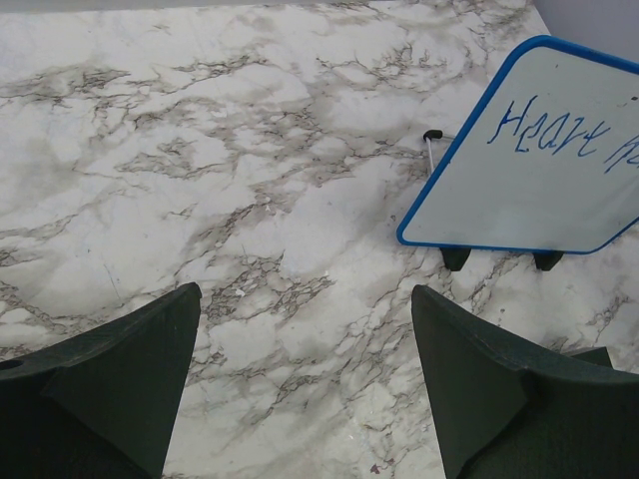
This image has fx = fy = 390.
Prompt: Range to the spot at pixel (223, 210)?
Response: It's roughly 14.2 in from the lens.

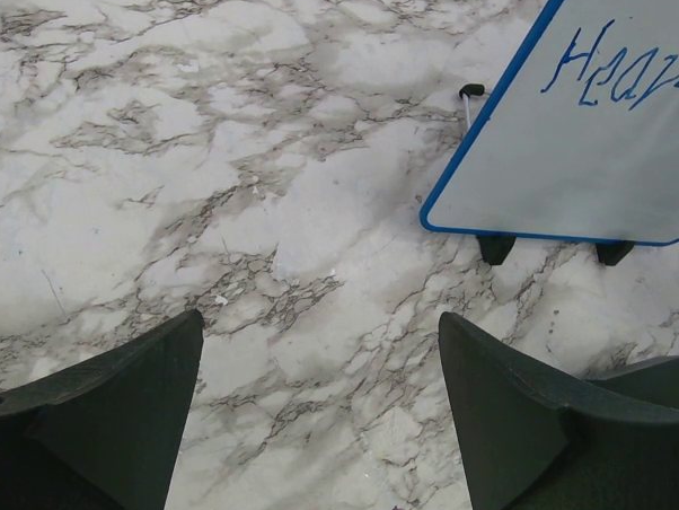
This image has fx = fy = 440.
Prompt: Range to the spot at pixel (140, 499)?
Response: It's roughly 4.0 in from the lens.

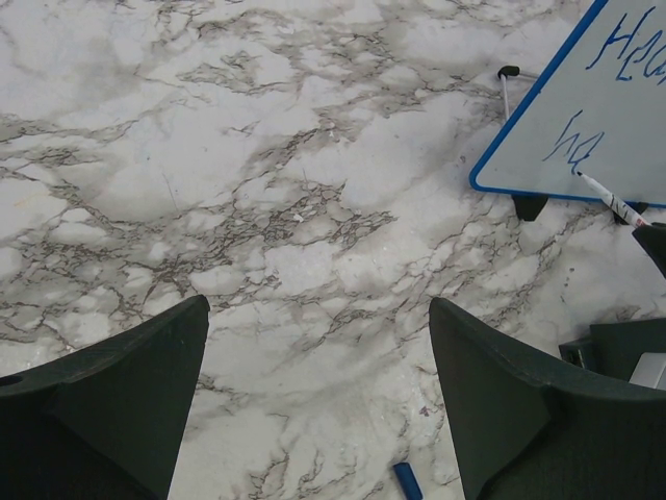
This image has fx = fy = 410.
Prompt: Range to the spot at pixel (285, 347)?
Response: It's roughly 12.6 in from the lens.

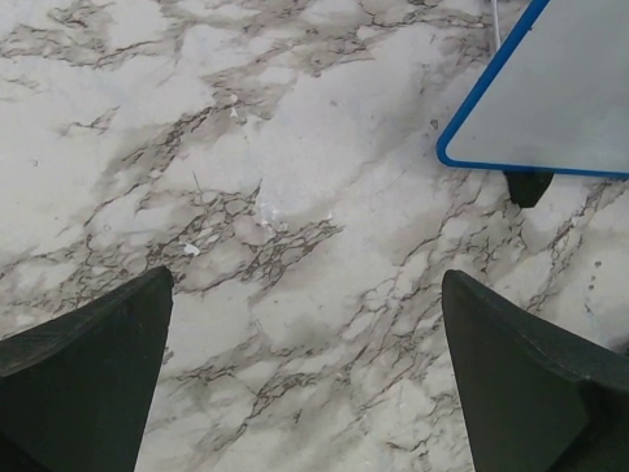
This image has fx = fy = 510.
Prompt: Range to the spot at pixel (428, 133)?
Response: It's roughly 13.7 in from the lens.

